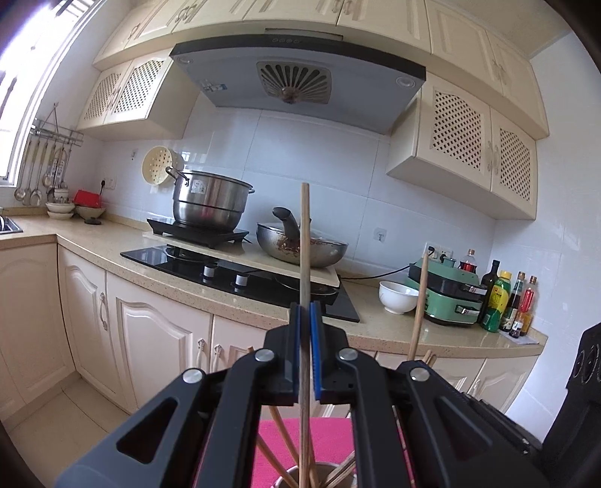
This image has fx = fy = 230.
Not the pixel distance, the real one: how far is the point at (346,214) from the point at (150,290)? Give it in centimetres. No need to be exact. 83 cm
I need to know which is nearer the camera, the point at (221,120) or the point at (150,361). the point at (150,361)
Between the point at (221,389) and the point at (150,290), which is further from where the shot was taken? the point at (150,290)
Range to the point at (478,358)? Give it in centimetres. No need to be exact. 48 cm
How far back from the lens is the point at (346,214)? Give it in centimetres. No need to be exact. 102 cm
